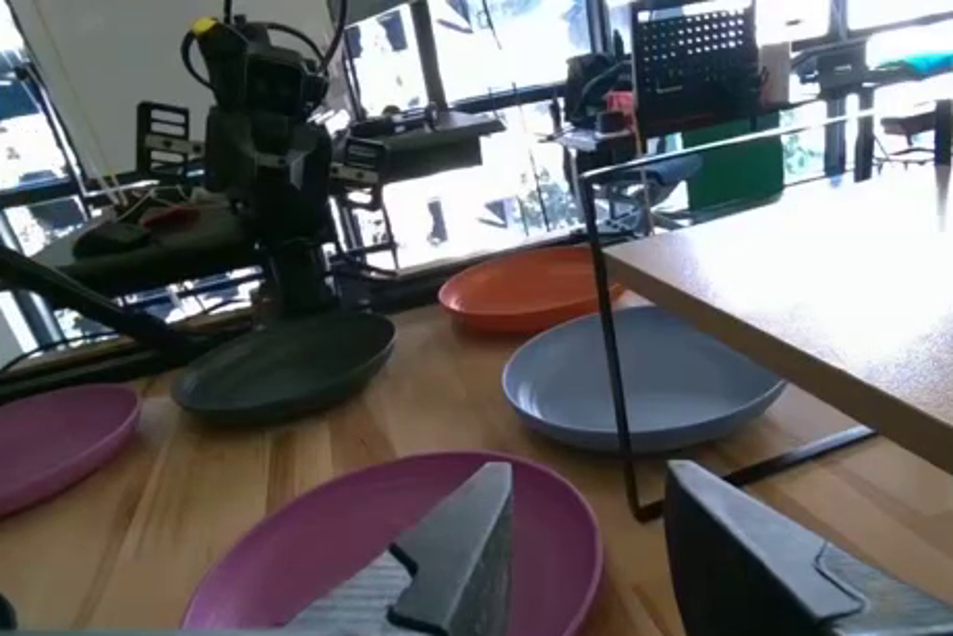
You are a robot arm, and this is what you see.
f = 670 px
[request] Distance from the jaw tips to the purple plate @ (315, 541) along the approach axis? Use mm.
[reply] about 218 mm
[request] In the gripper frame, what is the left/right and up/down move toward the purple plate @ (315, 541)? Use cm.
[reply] left by 13 cm, then down by 16 cm
